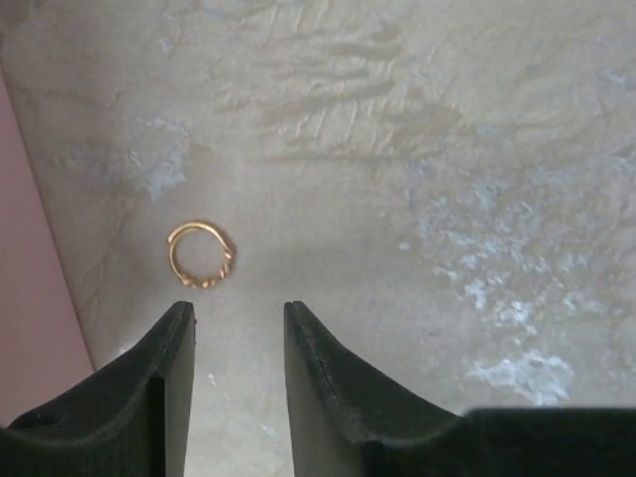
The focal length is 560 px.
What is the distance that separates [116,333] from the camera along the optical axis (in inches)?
7.17

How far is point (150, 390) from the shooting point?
8.4 centimetres

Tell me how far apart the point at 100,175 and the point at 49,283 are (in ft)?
0.123

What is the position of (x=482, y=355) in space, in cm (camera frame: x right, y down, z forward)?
(5.3, 3.8, 18.9)

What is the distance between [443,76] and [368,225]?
49 mm

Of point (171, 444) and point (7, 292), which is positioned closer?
point (171, 444)

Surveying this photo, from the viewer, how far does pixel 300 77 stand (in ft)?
0.550

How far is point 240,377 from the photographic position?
0.615 feet

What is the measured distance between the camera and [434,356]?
189 millimetres

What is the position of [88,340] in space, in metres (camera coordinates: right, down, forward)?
(-0.079, 0.035, 0.182)

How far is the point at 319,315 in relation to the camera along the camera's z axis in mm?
184

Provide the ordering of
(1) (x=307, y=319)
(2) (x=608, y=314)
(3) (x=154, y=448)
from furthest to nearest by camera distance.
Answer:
(2) (x=608, y=314), (1) (x=307, y=319), (3) (x=154, y=448)

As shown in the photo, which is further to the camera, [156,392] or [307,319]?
[307,319]

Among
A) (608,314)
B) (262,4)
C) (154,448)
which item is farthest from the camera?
(608,314)

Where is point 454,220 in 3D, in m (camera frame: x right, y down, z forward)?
(0.041, -0.005, 0.179)

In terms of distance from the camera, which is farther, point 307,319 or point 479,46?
point 479,46

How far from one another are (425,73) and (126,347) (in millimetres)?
129

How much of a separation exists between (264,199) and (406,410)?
4.21 inches

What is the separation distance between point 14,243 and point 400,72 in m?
0.122

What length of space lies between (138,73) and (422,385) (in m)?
0.135

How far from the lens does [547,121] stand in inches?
6.86

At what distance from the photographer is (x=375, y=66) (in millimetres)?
168

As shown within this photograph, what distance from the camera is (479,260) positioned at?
0.182 meters
